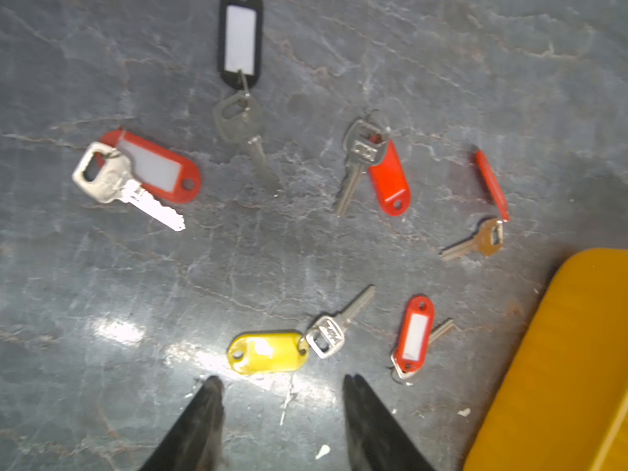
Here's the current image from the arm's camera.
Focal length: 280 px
Which way should you move, and how far in each direction, so you point directly at the red-tagged key at pixel x=168, y=174? Roughly is fine. Say it as you would aloud.
Answer: left two inches, then up two inches
how far till the fingertips are even with the red-tagged key at pixel x=168, y=174
Roughly is fine. Say it as you would aloud.
Answer: three inches
Please say distance from gripper finger tip until the yellow-tagged key at pixel x=275, y=352. Roughly is fine. Say it as you would aloud.
Answer: three inches
